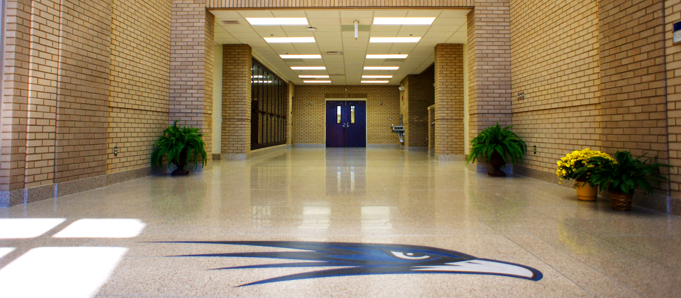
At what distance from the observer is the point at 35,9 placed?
354cm

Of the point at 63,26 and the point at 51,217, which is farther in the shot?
the point at 63,26

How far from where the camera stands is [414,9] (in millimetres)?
6660

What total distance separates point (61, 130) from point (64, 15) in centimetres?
127

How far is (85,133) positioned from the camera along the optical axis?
426cm

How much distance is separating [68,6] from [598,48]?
6003 millimetres

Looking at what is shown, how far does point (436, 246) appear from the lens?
221 cm

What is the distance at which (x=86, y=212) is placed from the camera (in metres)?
3.11

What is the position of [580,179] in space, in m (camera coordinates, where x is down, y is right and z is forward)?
(0.32, 2.50, 3.64)

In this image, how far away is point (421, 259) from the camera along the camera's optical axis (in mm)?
1973

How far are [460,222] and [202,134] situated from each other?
4.97 m

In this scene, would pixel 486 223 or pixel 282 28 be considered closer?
pixel 486 223

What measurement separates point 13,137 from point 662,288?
16.3ft

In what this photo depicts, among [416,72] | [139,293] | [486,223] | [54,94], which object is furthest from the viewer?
[416,72]

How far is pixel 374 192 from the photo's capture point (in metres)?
4.21

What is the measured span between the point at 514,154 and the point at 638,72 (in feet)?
7.58

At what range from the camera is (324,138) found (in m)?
18.5

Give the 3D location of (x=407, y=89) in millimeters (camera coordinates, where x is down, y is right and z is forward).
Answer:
(-2539, 2821, 14852)

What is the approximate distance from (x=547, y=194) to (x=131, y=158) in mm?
5737

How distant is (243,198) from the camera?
385cm

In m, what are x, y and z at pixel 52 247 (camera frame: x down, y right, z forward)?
(0.60, -1.75, 2.13)

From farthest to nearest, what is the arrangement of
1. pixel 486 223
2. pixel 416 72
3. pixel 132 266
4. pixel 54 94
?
pixel 416 72
pixel 54 94
pixel 486 223
pixel 132 266

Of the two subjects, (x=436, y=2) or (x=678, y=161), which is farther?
(x=436, y=2)
